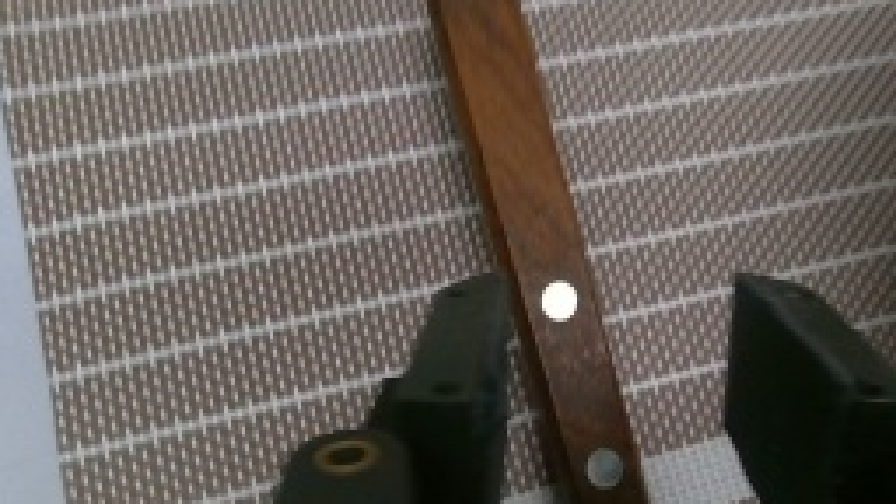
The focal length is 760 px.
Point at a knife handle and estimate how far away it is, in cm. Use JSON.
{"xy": [488, 54], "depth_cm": 13.1}
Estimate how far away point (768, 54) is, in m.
0.151
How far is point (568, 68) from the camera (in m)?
0.145
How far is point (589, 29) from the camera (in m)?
0.148
